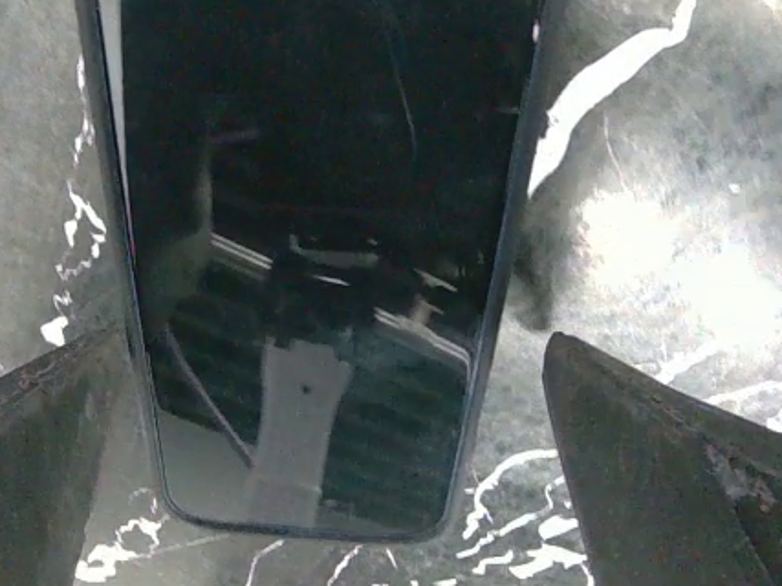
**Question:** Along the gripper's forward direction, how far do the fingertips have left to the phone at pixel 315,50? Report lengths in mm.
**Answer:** Measured along the approach axis, the fingertips are short of the phone at pixel 315,50 by 19 millimeters.

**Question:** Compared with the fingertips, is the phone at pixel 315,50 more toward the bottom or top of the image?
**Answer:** The phone at pixel 315,50 is closer to the top edge than the fingertips.

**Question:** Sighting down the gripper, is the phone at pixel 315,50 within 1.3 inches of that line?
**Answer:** no

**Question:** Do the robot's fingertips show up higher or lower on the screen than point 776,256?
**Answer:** The robot's fingertips are lower in the picture.

